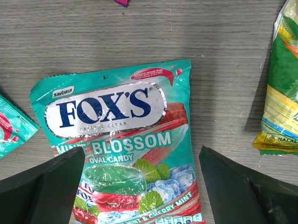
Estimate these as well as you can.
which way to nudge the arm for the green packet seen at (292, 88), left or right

right

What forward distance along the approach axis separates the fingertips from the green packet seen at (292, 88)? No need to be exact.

approximately 2 cm

